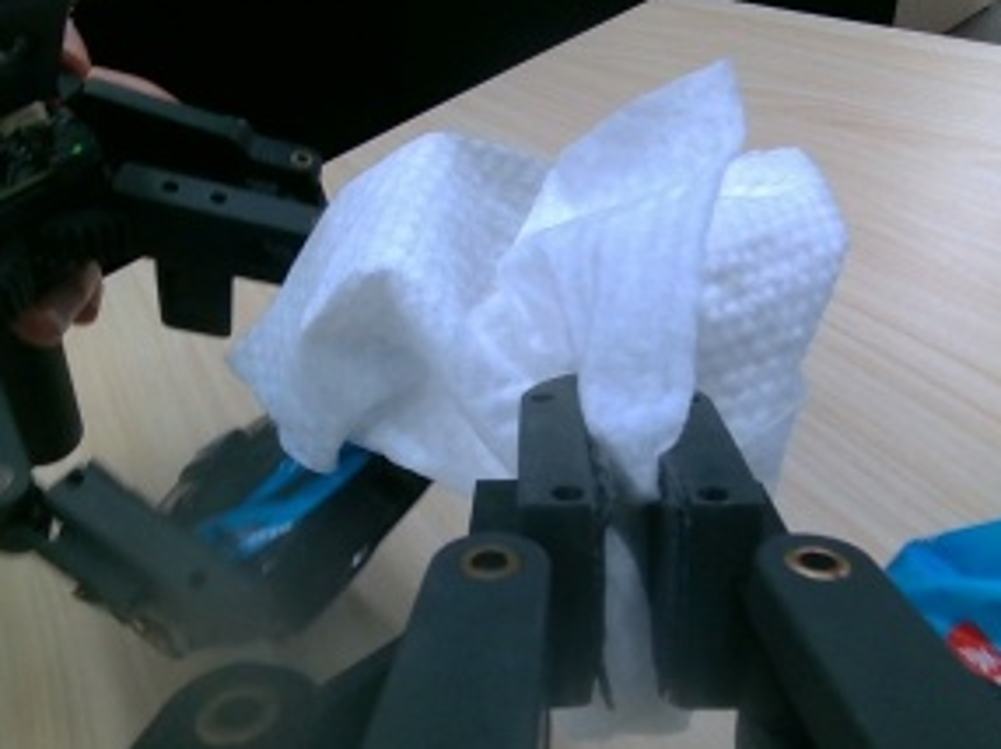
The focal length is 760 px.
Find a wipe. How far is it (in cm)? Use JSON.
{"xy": [624, 264], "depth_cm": 9.7}
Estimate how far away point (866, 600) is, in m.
0.063
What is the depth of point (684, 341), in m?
0.092
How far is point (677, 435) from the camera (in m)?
0.089
